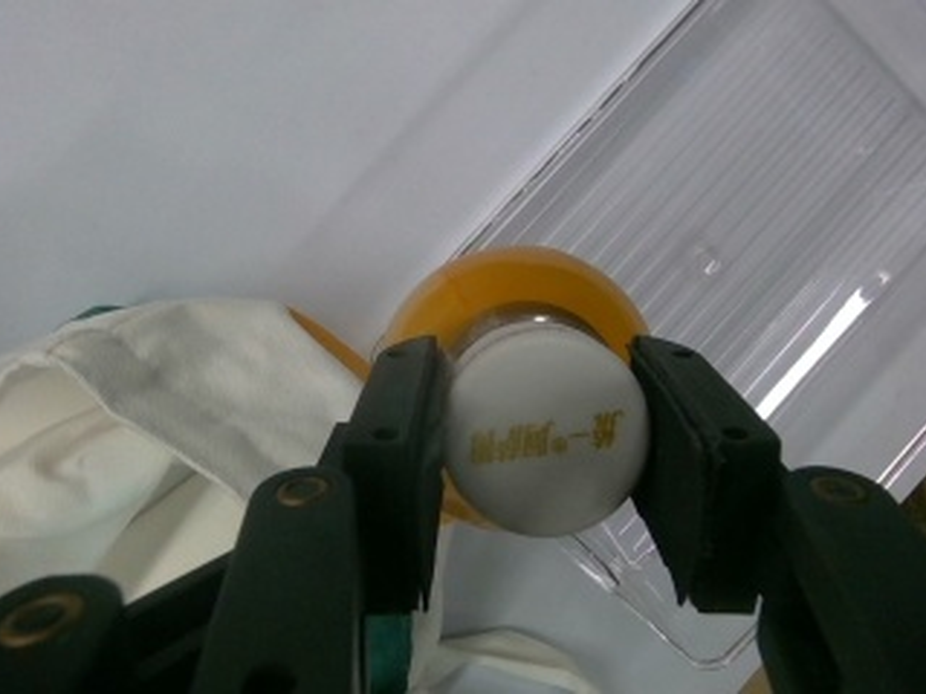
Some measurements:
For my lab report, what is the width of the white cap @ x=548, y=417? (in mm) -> 28 mm
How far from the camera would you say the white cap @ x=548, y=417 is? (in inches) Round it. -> 3 in
